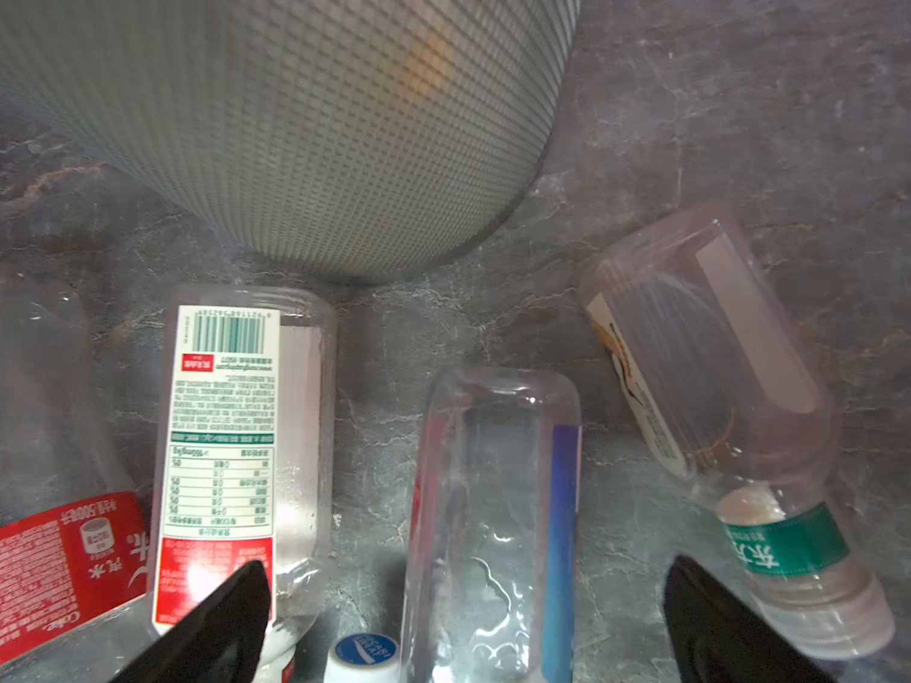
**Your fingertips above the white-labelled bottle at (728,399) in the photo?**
no

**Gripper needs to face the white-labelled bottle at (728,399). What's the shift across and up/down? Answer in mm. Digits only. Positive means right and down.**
(104, -2)

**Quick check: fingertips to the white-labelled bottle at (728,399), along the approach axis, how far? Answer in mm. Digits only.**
69

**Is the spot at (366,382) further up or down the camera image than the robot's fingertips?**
up

